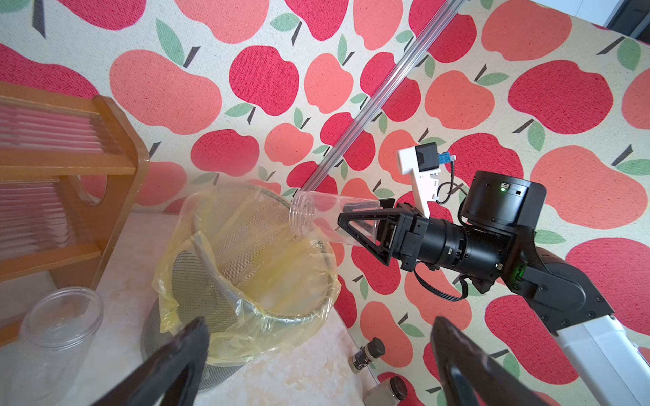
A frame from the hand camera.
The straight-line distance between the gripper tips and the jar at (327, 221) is 211 mm.
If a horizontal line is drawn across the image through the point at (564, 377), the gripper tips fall above it.
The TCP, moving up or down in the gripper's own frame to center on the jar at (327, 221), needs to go 74 mm down.
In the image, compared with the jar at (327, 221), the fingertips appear lower.
